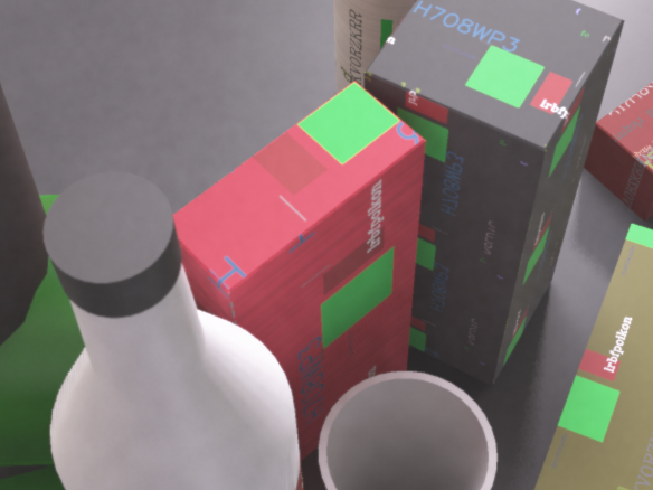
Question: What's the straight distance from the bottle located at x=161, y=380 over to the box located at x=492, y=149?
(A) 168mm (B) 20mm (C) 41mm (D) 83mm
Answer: A

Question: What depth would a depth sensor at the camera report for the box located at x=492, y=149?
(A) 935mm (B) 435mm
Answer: B

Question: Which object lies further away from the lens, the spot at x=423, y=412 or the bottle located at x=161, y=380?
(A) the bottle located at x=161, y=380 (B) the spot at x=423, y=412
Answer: B

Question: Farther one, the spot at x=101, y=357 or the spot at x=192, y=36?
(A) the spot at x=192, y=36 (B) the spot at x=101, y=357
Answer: A

